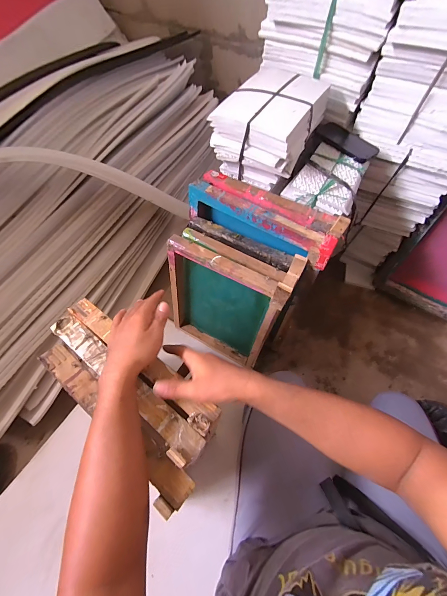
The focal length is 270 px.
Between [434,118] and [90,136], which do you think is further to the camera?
[90,136]

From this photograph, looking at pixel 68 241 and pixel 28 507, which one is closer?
pixel 28 507

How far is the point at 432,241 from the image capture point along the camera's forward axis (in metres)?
0.885

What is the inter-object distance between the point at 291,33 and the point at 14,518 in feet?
4.352

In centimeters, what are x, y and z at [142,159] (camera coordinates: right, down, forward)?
(-28.7, -49.3, 96.3)

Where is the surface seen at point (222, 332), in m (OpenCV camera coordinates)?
(-0.003, 0.105, 0.827)

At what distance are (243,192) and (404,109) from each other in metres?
0.429

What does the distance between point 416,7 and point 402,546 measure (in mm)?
982

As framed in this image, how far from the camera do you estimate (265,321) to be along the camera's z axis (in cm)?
64.2

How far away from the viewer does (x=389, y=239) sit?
2.910 feet

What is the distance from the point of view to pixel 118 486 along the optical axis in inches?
12.82

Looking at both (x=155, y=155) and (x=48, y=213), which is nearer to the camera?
(x=48, y=213)

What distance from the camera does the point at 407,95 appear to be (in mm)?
625

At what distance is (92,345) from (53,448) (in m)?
0.491

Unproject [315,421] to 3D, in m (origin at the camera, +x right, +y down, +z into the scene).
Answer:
(0.122, 0.163, 0.359)

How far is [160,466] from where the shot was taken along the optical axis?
1.237 ft

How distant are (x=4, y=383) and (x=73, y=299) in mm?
275

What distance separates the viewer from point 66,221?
84.0 cm

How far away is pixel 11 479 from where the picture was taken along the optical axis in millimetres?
700

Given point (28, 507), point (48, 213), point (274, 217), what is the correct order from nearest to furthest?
point (274, 217) → point (28, 507) → point (48, 213)

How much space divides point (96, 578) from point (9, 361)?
65.9cm

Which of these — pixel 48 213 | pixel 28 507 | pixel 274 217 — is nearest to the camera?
pixel 274 217

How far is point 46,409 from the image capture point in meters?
0.742
